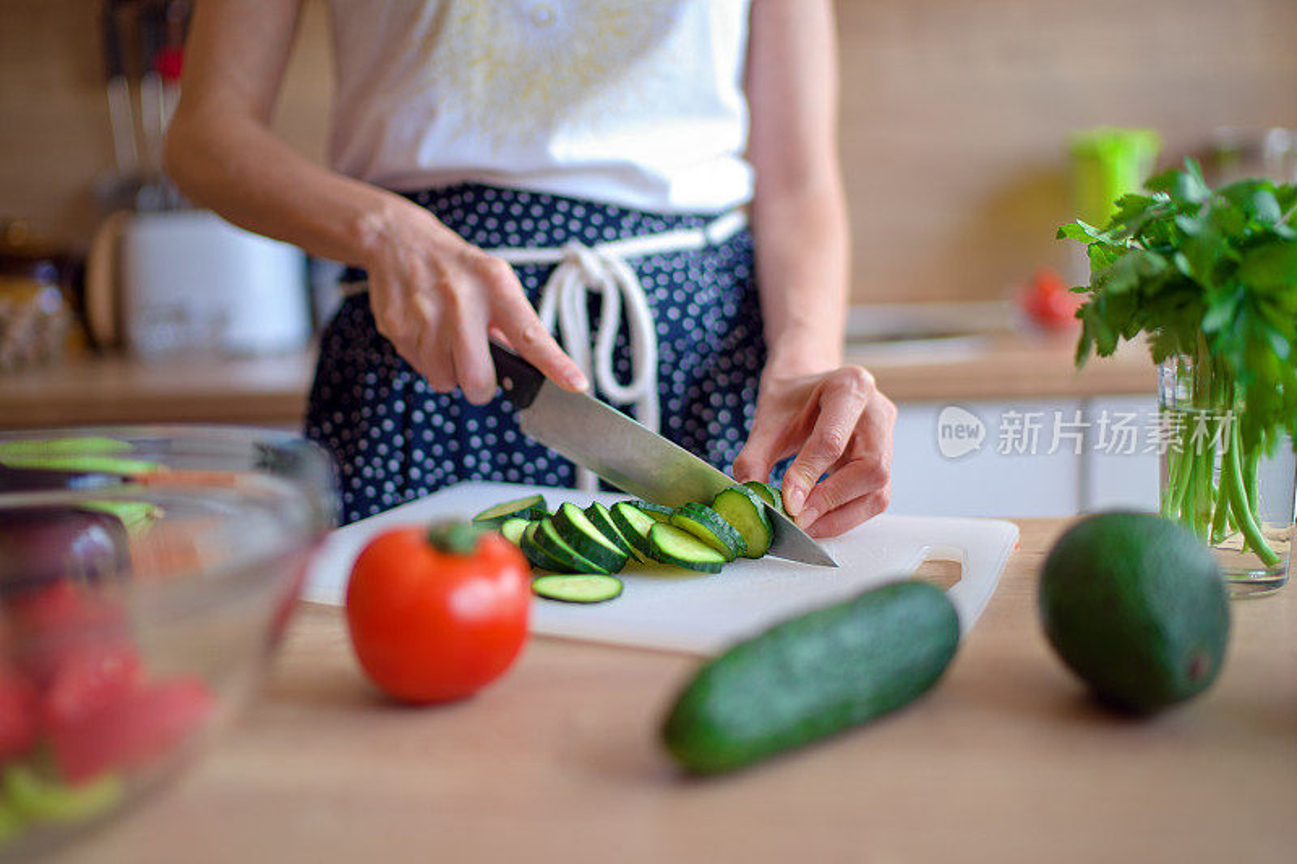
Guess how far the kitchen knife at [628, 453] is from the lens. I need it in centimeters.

105.0 centimeters

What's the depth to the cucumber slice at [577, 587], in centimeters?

89.9 centimeters

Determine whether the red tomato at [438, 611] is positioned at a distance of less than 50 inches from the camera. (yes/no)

Yes

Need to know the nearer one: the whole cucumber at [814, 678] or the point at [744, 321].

The whole cucumber at [814, 678]

